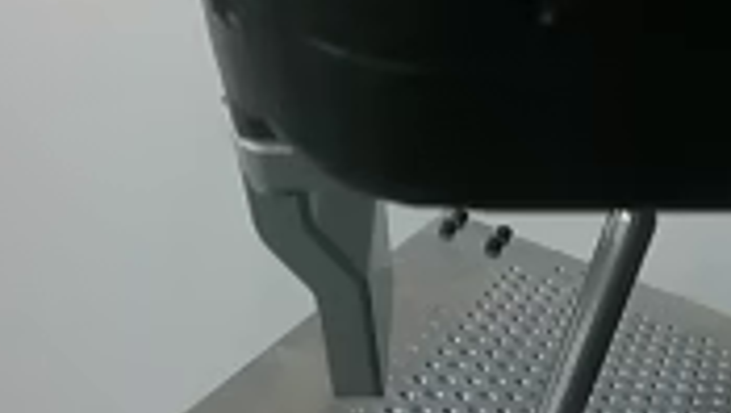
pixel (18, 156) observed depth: 144.7 cm
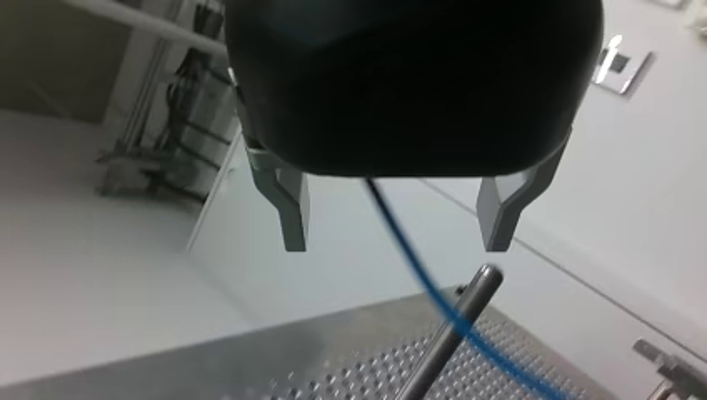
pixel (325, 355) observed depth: 39.4 cm
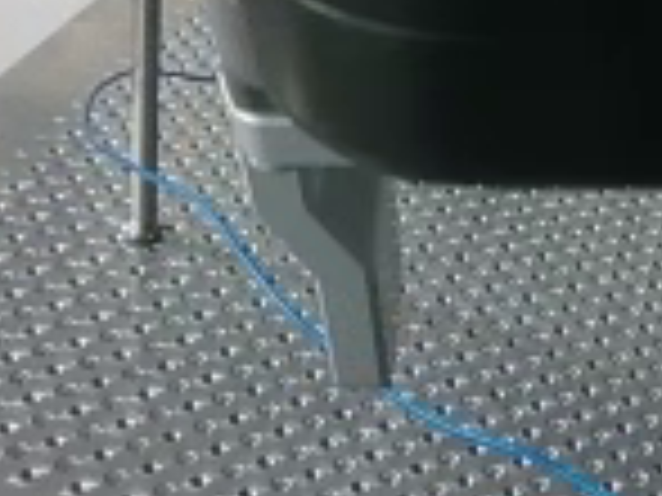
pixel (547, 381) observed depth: 62.1 cm
